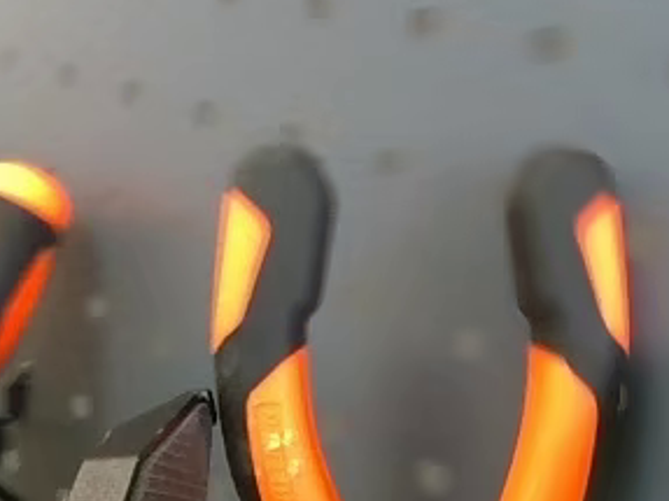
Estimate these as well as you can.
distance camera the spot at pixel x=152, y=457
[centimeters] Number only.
10.7
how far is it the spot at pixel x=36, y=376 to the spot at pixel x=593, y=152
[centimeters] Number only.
16.6
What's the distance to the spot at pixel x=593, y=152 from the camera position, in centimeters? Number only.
14.8
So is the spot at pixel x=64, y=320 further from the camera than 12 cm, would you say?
yes
